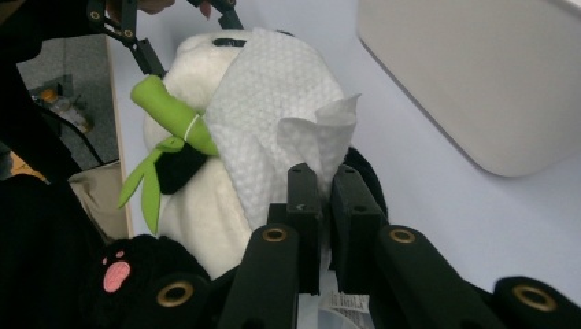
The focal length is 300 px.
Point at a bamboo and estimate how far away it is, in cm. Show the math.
Location: (171, 113)
Endpoints: (166, 130), (187, 106)
Size in the image = √((187 - 166)² + (130 - 106)²) = 32 px
Real size ≈ 1.7 cm
Distance = focal length × real size / size in the image = 300 × 1.7 / 32 = 15.9 cm
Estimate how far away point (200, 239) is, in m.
0.15
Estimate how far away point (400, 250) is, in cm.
6.3
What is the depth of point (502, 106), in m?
0.21
